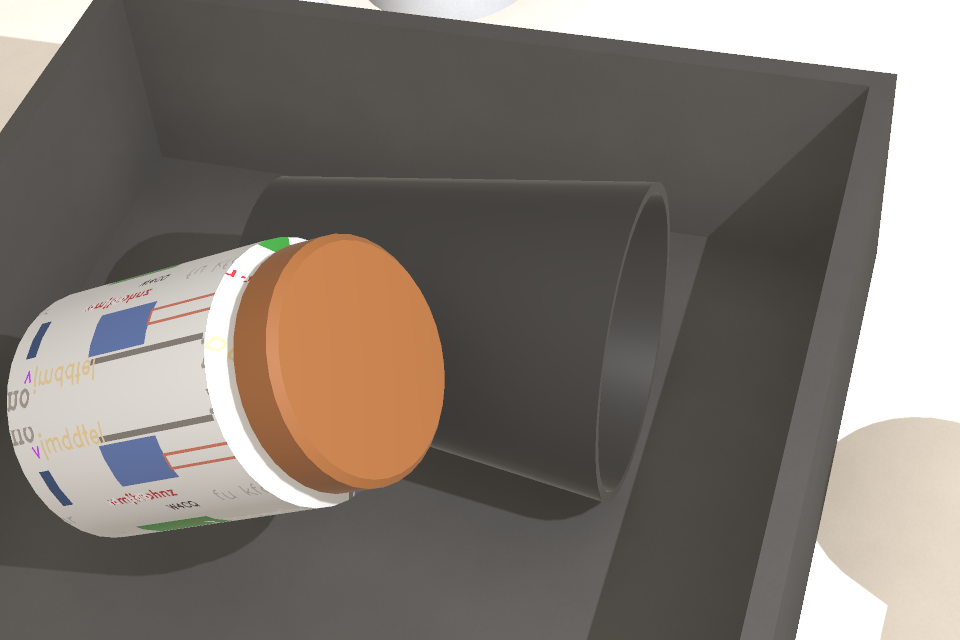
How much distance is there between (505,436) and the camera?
19.91 inches

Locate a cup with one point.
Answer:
(517, 306)

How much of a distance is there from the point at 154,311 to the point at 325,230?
72mm

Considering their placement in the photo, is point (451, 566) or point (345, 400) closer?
point (345, 400)

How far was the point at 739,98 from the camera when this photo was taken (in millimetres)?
575

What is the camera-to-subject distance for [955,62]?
679 millimetres

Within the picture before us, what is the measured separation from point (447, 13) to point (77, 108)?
16.9 cm

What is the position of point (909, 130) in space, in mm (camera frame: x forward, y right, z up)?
(655, 150, 66)

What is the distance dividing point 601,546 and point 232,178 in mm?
207

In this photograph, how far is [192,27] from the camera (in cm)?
62.0

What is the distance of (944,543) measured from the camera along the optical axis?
0.532 metres

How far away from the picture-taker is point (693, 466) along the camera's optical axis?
0.554 meters

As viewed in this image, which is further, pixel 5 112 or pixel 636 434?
pixel 5 112

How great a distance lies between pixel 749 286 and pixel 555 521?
0.370 ft

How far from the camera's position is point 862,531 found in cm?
53.7

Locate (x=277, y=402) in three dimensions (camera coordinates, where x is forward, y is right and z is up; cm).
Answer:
(43.3, -4.7, -1.9)

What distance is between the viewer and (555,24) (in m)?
0.712

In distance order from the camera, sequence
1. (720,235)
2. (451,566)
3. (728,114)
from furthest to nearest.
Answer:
(720,235), (728,114), (451,566)
